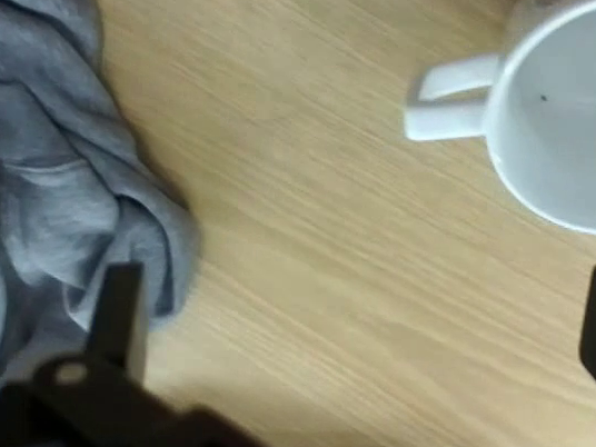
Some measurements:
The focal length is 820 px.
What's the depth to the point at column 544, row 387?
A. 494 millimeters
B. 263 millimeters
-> A
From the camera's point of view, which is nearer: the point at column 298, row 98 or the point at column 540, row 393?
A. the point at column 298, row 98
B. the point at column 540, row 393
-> A
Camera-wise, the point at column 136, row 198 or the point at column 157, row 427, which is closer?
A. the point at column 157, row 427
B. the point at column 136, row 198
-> A
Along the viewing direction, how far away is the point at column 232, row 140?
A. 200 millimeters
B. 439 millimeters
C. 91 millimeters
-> B
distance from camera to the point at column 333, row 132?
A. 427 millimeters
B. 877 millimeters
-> A
